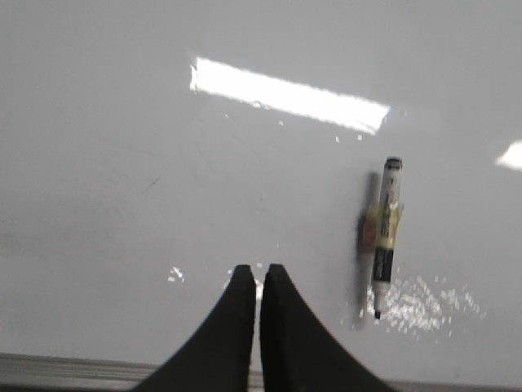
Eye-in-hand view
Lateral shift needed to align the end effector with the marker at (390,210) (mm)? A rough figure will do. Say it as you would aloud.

Right one hundred four millimetres.

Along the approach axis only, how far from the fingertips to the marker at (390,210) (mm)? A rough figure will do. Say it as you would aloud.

One hundred eighty-nine millimetres.

